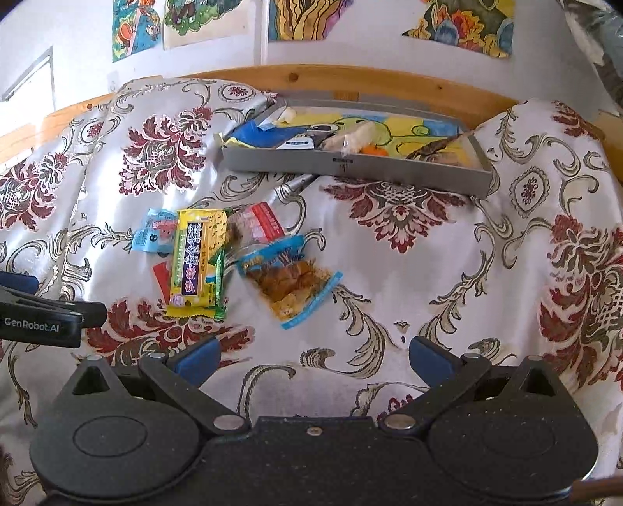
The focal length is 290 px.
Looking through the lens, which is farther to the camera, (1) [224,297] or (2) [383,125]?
(2) [383,125]

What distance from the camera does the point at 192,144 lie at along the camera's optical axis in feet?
1.238

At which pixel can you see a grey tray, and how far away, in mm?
[350, 163], 326 mm

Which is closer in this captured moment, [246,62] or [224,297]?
[224,297]

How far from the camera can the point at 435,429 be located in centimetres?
5.1

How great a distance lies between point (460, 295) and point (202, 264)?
9.57 inches

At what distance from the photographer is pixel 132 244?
299mm

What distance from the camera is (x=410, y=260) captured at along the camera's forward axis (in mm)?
268

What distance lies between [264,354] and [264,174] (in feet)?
0.874

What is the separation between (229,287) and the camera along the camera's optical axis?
27.5cm

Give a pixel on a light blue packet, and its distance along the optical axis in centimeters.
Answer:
(155,232), 30.2 centimeters

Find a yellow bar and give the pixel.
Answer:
(203, 262)

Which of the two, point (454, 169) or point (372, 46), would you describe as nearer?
point (454, 169)

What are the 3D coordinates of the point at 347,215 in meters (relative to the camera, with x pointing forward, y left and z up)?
(0.307, -0.034, 0.056)

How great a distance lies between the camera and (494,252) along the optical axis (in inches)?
10.19

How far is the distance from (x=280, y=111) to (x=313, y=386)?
506mm

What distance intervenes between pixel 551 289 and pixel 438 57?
0.523 m

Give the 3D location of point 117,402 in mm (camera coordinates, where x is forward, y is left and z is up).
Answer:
(53, 48, -33)

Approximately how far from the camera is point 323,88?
495 millimetres

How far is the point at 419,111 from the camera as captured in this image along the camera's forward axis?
470 millimetres
